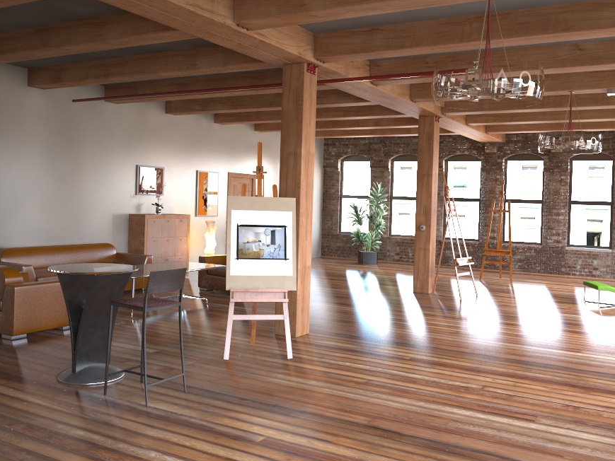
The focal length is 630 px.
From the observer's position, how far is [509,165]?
14999 millimetres

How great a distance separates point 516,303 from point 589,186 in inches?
217

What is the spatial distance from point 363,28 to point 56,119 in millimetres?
5613

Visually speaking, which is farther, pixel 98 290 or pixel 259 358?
pixel 259 358

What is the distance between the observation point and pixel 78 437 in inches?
158

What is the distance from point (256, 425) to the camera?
4.31 m

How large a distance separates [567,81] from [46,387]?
7183 millimetres

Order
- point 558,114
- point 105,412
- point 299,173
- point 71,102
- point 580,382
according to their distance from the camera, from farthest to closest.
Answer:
point 558,114 → point 71,102 → point 299,173 → point 580,382 → point 105,412

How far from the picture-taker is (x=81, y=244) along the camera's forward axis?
10064 millimetres

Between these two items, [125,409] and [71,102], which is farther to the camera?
[71,102]

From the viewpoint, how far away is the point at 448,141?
15.5 m

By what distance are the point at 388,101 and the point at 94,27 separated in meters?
4.50

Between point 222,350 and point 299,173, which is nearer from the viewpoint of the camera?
point 222,350

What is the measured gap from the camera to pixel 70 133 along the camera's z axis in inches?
397

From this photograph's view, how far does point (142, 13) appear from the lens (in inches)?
207

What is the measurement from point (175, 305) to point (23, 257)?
520cm

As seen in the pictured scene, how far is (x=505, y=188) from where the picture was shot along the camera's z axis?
15031 mm

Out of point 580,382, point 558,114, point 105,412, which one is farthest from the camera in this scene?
point 558,114

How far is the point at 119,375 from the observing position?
531cm

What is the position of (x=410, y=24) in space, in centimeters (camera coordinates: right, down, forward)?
(105, -210, 629)

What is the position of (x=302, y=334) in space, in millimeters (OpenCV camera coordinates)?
(-56, 1178, 7189)

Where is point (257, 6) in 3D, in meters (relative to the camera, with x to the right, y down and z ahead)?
(-0.44, -1.98, 5.46)

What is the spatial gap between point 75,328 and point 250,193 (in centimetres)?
940
